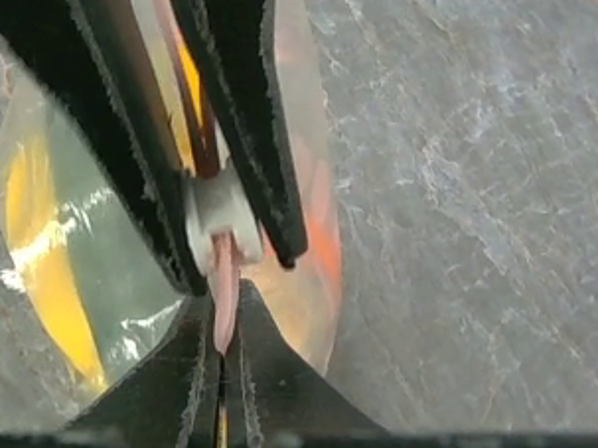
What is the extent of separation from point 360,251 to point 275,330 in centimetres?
36.6

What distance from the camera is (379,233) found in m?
0.489

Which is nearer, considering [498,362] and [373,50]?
[498,362]

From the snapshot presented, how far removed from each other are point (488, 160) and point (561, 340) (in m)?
0.125

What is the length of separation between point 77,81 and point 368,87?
1.477 ft

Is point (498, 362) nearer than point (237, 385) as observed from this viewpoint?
No

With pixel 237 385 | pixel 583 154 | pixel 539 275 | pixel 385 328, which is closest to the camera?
pixel 237 385

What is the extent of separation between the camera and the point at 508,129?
1.784 feet

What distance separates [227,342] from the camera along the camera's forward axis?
11.1cm

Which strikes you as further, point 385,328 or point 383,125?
point 383,125

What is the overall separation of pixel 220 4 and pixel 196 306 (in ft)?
0.185

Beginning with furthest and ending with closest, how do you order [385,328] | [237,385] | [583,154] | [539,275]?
1. [583,154]
2. [539,275]
3. [385,328]
4. [237,385]

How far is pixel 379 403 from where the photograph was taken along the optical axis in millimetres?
453

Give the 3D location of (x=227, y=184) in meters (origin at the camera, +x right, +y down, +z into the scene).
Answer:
(-0.010, -0.005, 0.106)

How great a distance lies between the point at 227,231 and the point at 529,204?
0.450 m

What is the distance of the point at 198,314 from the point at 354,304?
13.79 inches

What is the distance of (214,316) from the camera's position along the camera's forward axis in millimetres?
123

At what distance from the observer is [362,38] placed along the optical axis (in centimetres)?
53.6

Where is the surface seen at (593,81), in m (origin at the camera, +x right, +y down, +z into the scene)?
(0.215, -0.105, 0.580)

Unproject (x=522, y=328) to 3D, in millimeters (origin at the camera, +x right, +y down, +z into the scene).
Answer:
(138, 65, 495)

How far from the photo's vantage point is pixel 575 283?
20.38 inches

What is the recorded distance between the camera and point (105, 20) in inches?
3.45

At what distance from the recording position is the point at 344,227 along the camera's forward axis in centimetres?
48.4
